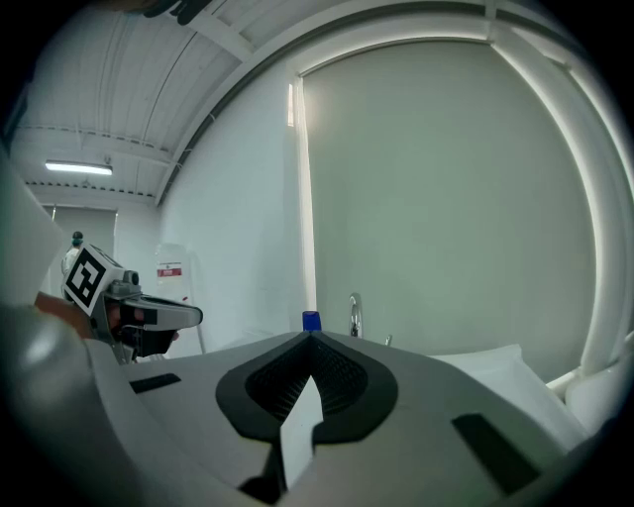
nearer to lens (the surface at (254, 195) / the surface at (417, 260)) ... surface at (417, 260)
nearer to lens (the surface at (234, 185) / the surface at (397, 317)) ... surface at (397, 317)
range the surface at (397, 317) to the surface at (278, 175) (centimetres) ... 70.4
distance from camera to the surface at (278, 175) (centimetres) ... 55.3
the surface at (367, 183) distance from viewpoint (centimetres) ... 53.3
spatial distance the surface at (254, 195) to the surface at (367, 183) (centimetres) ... 48.8
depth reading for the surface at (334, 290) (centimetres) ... 59.0
